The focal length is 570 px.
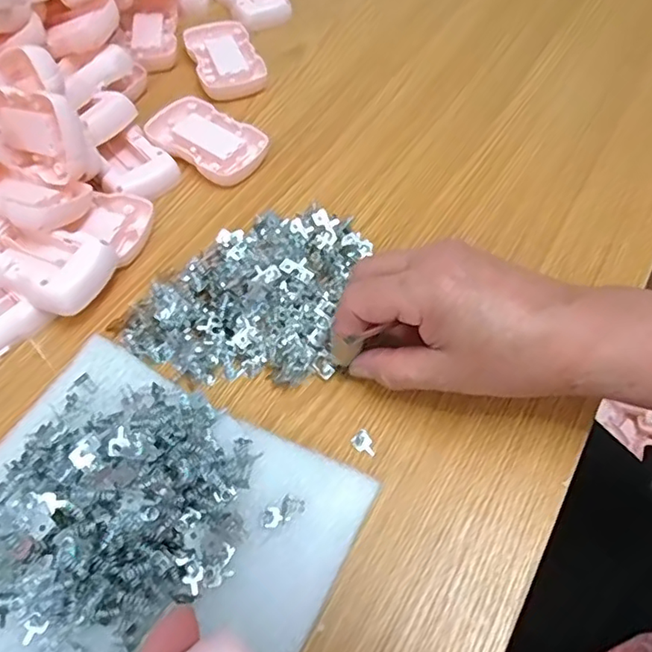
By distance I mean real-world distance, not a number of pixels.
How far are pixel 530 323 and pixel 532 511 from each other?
105mm

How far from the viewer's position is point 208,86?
46.6 centimetres

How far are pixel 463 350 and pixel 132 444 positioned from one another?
16.8 centimetres

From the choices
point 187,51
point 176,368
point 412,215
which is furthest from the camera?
point 187,51

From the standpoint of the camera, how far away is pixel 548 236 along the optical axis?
0.404m

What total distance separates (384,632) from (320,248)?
227mm

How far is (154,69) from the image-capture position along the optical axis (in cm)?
49.3

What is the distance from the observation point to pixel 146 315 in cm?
34.3

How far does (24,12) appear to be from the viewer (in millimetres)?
404

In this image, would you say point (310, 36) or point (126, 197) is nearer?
point (126, 197)

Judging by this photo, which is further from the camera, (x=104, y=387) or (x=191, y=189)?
(x=191, y=189)

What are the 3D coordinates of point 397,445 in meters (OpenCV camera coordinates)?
(0.039, 0.066, 0.315)

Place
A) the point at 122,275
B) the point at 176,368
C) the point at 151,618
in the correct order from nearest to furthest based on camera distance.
the point at 151,618 < the point at 176,368 < the point at 122,275

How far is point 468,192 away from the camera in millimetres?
428

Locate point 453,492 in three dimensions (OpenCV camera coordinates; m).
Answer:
(0.068, 0.089, 0.303)

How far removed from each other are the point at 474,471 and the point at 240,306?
0.163 meters

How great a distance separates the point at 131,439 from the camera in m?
0.281

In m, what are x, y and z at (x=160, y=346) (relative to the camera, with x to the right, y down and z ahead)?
(-0.098, 0.012, 0.337)

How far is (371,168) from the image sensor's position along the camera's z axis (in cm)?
44.3

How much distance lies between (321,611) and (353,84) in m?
0.413

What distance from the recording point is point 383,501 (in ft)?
0.974

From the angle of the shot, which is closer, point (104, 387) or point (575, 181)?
point (104, 387)

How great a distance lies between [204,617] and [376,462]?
0.113 meters
